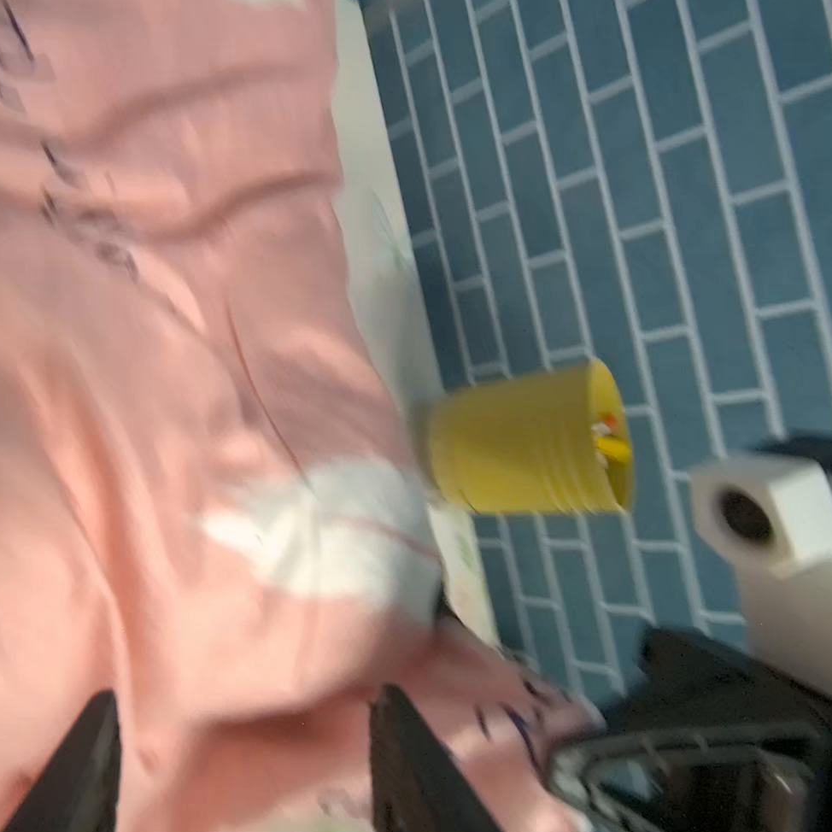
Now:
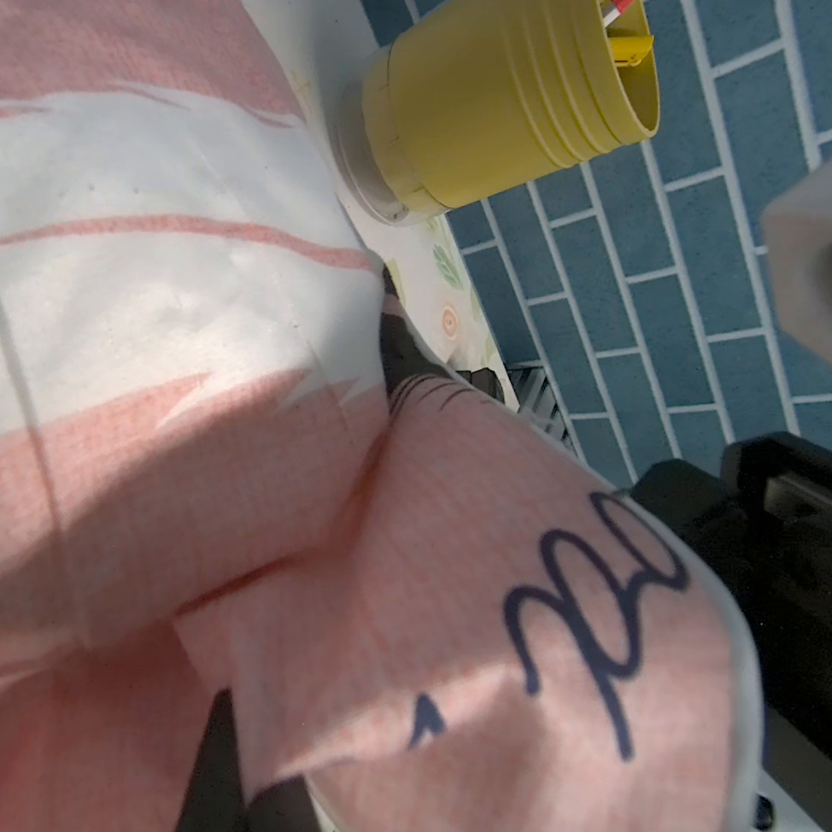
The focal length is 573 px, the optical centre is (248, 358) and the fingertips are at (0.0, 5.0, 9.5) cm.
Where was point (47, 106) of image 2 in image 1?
[334, 461]
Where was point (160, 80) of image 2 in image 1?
[367, 450]
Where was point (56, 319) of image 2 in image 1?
[333, 556]
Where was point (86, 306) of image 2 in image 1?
[342, 553]
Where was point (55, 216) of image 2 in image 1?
[338, 512]
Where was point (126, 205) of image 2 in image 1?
[358, 512]
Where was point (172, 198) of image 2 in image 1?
[372, 512]
